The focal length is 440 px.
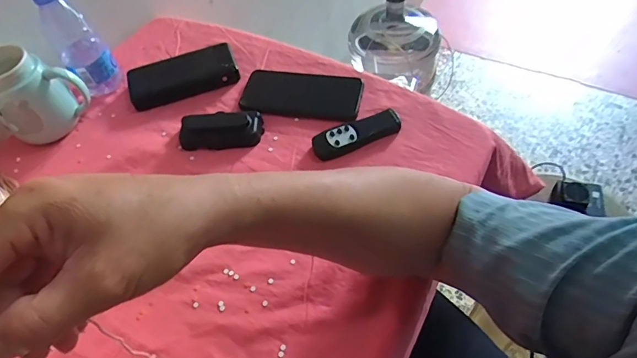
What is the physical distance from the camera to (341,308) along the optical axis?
0.440m

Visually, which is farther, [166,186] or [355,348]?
[355,348]

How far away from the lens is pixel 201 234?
0.793 ft

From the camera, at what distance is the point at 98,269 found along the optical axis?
0.208 meters

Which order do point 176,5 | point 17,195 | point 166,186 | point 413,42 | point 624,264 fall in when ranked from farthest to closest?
point 413,42 → point 176,5 → point 624,264 → point 166,186 → point 17,195

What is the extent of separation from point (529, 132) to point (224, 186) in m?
1.580

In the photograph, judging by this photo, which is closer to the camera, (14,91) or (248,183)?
(248,183)

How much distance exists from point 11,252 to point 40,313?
32mm

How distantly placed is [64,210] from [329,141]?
374 millimetres

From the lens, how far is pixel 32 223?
207mm

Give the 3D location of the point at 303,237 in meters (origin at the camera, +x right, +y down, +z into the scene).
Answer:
(-0.010, 0.042, 0.316)

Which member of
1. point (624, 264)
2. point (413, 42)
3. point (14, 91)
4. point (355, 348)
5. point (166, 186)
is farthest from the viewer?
point (413, 42)

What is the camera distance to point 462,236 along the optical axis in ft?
1.181

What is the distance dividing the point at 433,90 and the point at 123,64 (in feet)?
4.359

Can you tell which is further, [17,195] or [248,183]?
[248,183]

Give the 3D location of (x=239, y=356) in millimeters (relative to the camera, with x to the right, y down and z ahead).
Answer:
(-76, 170, 423)

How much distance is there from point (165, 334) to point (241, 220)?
0.817 ft

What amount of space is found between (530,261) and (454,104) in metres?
1.535

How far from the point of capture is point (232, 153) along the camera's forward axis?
0.570 metres

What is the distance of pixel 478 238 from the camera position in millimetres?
348

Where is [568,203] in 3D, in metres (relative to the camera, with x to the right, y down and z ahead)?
(0.445, 0.044, 0.783)

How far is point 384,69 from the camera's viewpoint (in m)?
1.274

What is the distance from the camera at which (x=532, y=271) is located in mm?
303
